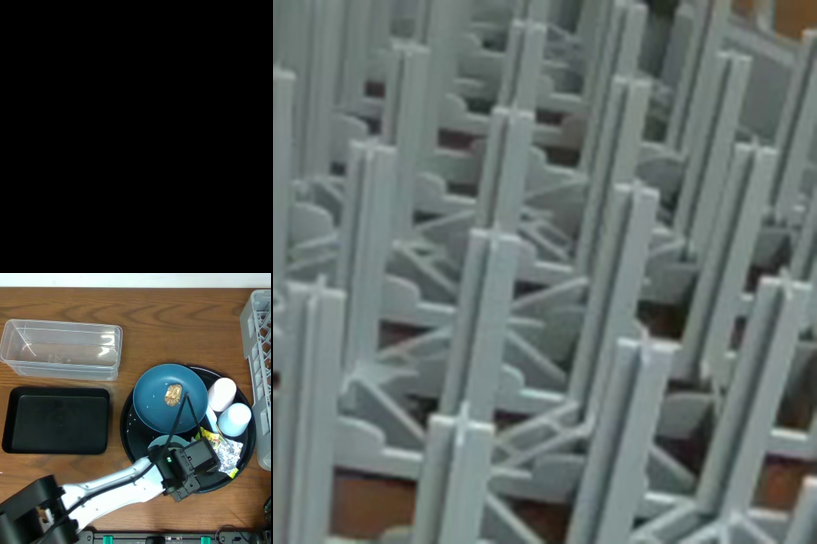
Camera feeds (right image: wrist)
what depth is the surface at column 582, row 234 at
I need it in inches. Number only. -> 17.7
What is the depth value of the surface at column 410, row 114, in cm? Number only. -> 46.1
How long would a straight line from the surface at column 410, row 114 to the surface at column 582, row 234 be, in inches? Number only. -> 3.2
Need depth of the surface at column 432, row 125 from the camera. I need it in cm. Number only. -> 47.5
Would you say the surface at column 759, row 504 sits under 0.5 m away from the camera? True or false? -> true
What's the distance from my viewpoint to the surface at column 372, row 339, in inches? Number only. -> 14.6
